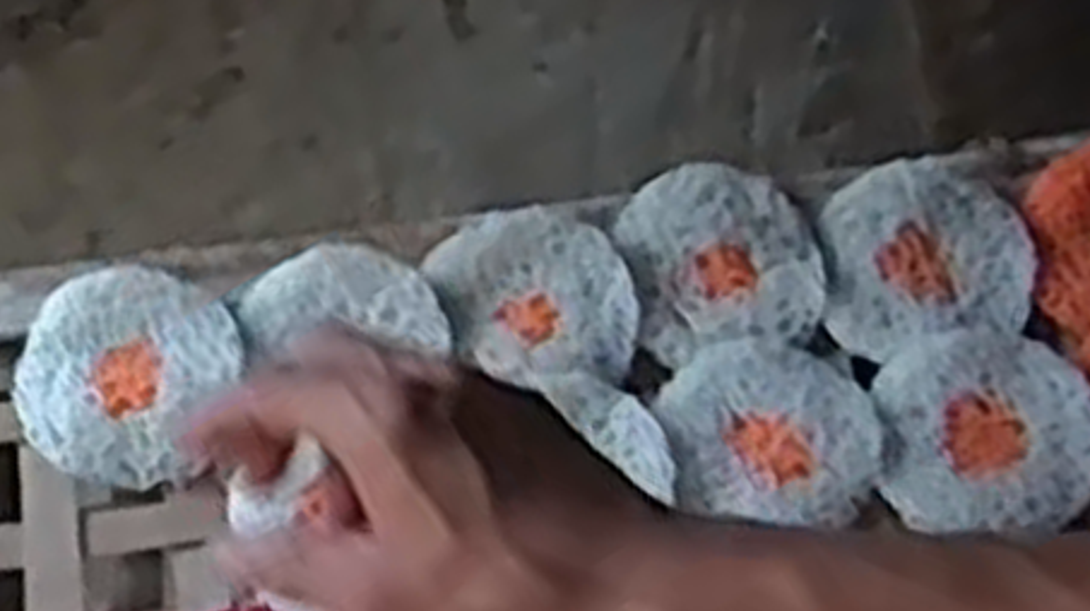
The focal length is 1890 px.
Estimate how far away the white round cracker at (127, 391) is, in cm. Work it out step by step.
Edges: (13, 376), (241, 376)
Physical size ≈ 8.0 cm
Apparent size = 241 − 13 = 228 px
Depth = focal length × physical size ÷ apparent size = 1890 × 8.0 ÷ 228 = 66.3 cm
